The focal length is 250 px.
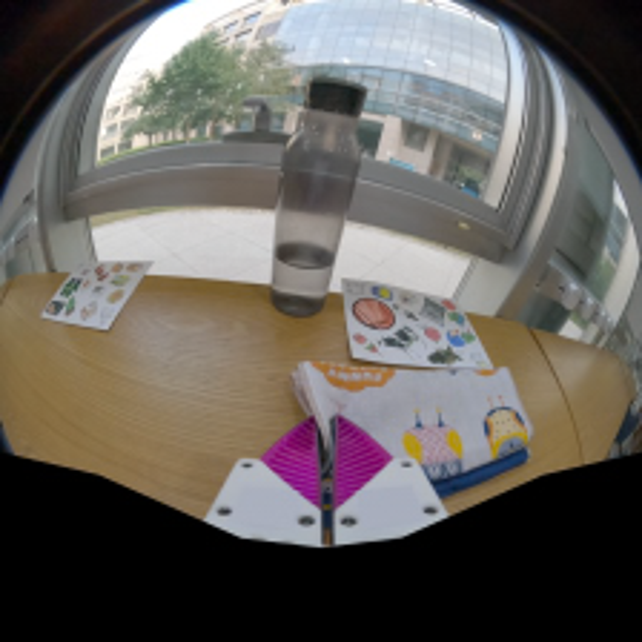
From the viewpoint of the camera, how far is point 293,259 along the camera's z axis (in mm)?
242

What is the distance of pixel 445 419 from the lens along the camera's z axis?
206 mm

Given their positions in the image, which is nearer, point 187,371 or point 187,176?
point 187,371

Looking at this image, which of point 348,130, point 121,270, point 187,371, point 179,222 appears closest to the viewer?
point 348,130

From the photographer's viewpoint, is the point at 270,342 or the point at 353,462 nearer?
the point at 353,462

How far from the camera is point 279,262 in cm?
25.1

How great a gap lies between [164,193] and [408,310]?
0.40 metres

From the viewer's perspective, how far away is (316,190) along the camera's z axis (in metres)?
0.20

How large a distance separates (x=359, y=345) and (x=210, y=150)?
334 mm

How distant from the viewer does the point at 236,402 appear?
199 millimetres

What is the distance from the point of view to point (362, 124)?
0.28 meters

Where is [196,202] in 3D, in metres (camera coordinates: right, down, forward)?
(-0.183, -0.172, 0.303)

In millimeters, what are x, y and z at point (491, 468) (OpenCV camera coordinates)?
(166, 145, 165)

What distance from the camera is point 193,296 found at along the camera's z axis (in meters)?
0.28

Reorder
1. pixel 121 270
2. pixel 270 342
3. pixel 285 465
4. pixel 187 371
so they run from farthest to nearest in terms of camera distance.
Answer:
pixel 121 270 → pixel 270 342 → pixel 187 371 → pixel 285 465

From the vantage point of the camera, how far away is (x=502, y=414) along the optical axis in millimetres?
216

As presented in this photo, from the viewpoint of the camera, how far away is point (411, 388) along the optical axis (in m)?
0.23

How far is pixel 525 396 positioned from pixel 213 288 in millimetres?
462

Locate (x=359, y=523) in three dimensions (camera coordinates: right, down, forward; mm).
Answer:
(13, 68, 62)

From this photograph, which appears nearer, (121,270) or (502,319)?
(121,270)

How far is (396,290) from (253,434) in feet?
0.94

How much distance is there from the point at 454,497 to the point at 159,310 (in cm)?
36.9

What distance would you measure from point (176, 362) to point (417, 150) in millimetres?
425
